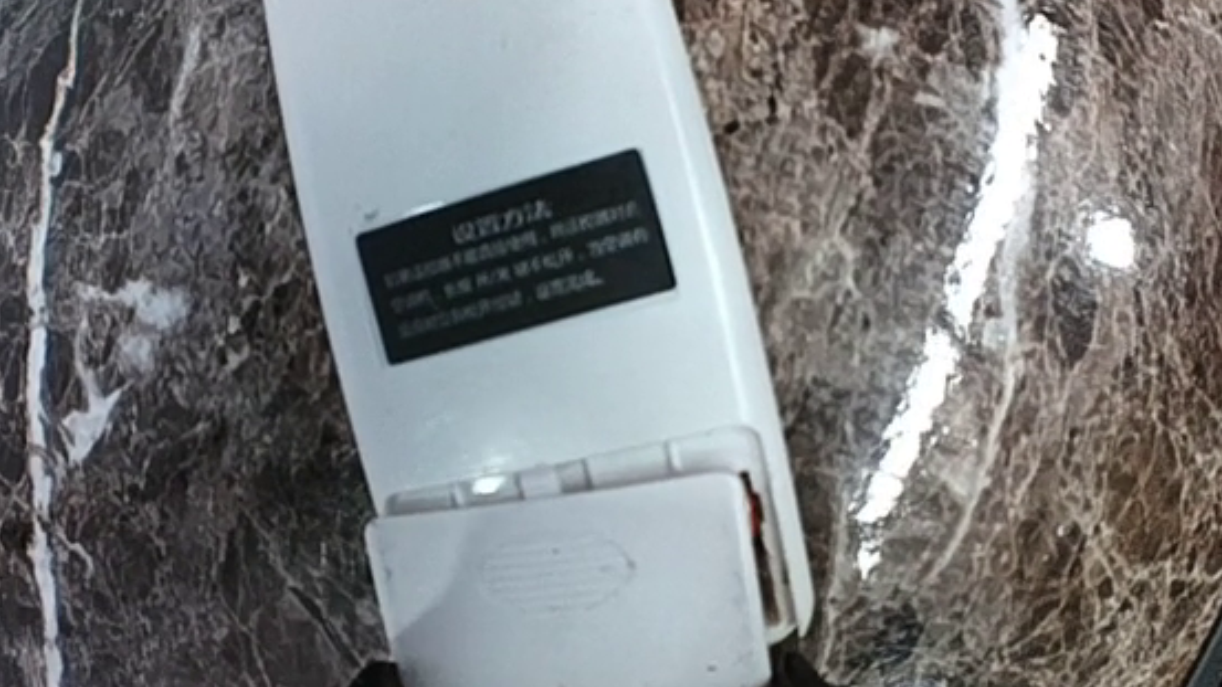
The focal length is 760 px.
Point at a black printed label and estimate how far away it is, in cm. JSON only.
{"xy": [555, 246], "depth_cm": 8.8}
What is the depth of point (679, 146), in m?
0.09
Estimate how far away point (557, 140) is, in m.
0.09
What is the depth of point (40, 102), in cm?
12.4
